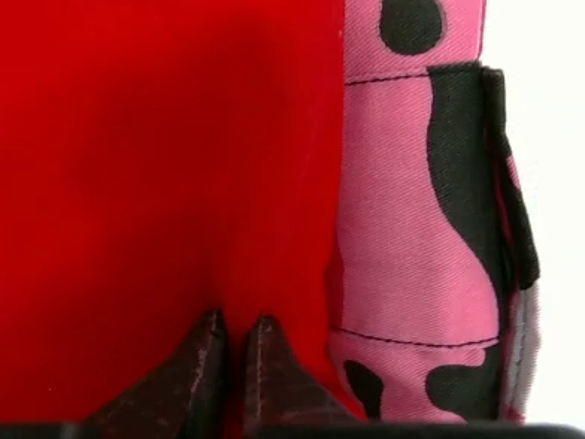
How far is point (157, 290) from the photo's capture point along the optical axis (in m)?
0.141

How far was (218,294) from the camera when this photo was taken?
137mm

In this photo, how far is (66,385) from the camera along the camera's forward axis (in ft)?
0.477

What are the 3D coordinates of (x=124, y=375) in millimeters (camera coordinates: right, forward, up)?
(-42, 143, -39)

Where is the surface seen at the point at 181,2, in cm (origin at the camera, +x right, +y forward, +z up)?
(-2.5, 13.1, 4.8)

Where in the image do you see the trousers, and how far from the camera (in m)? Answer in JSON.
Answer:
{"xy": [66, 123], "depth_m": 0.138}

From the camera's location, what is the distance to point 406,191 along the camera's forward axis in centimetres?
13.8

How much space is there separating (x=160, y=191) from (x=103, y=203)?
1.5 centimetres

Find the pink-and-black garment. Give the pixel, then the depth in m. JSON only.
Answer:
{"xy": [409, 242], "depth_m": 0.139}

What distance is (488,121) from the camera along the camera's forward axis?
0.137m

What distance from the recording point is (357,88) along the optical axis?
0.451 feet

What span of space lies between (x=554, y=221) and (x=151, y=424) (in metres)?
0.151

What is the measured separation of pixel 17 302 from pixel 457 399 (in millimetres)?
113

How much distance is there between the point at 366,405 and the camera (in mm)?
151

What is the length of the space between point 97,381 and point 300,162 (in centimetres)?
7.5

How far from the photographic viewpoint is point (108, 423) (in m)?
0.076
